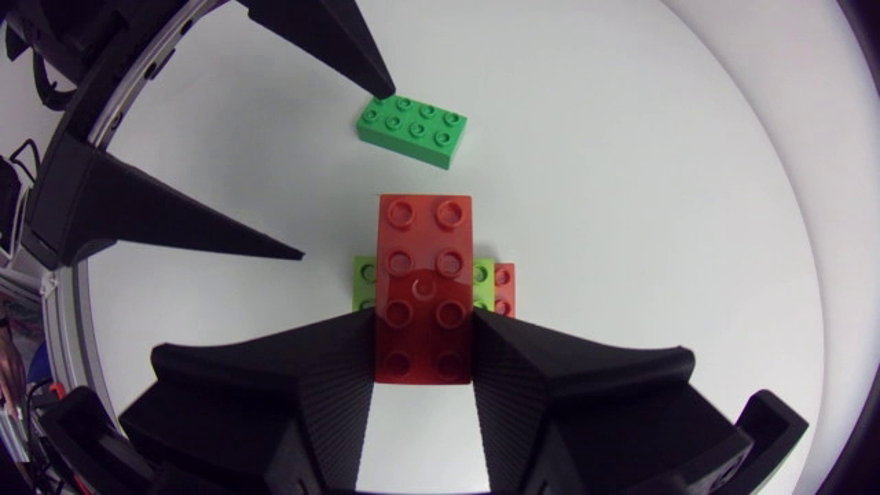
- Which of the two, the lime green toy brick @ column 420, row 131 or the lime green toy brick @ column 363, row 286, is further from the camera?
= lime green toy brick @ column 420, row 131
